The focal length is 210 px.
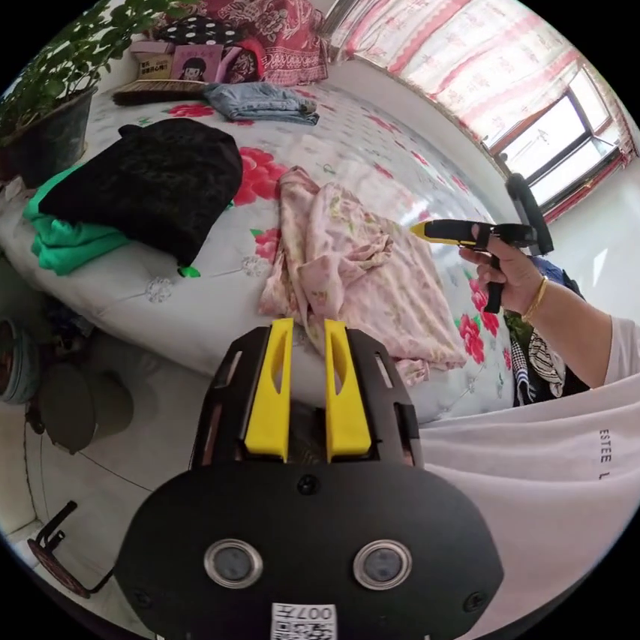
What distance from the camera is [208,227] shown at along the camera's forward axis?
22.0 cm

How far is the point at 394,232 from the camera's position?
1.467ft

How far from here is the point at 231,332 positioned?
228 millimetres

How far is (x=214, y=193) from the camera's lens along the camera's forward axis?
0.697ft

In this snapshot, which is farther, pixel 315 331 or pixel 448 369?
pixel 448 369

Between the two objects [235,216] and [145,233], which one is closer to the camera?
[145,233]

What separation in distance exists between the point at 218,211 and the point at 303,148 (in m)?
0.395

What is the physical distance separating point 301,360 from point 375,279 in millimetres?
203

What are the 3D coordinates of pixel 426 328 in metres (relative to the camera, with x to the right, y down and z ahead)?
(0.207, 0.015, 0.380)

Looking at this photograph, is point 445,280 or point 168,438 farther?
point 168,438

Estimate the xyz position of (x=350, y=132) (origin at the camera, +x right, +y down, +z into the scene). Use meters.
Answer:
(0.131, -0.774, 0.664)

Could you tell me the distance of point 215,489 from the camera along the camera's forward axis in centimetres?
4.1

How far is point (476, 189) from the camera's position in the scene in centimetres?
153.3

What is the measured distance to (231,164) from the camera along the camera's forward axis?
23.0 centimetres

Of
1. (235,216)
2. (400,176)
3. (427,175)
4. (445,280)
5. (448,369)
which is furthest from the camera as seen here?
(427,175)

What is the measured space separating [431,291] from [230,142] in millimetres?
490

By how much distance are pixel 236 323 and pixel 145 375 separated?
3.081 feet

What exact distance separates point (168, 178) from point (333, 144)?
1.915 feet

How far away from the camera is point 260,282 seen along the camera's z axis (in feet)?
0.854

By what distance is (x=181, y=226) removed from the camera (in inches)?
7.08

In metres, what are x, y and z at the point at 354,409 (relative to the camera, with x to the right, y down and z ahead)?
(0.013, 0.033, 0.073)

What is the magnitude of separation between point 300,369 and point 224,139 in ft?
1.210

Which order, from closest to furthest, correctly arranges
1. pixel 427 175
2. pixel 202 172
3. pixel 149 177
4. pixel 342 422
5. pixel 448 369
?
1. pixel 342 422
2. pixel 149 177
3. pixel 202 172
4. pixel 448 369
5. pixel 427 175
